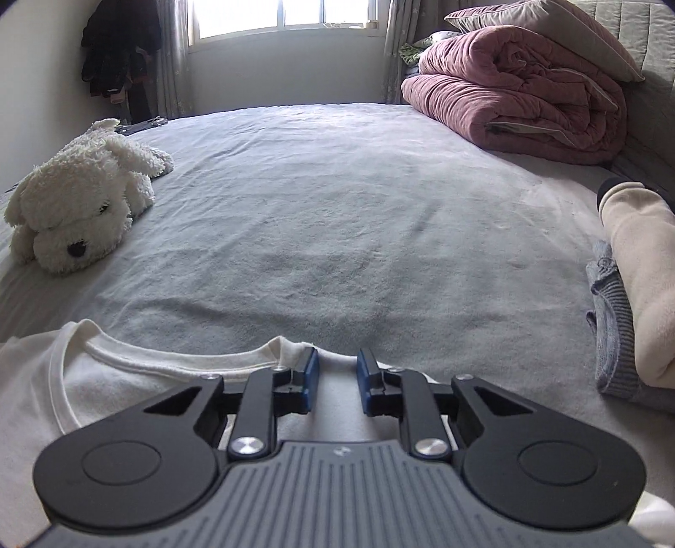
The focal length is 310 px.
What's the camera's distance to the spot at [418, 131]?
Approximately 64.1cm

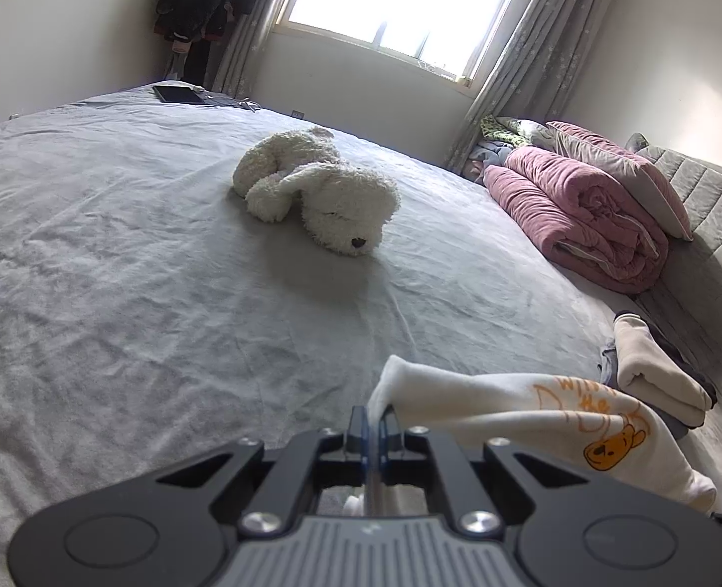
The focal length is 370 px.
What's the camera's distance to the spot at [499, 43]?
Approximately 200.0cm

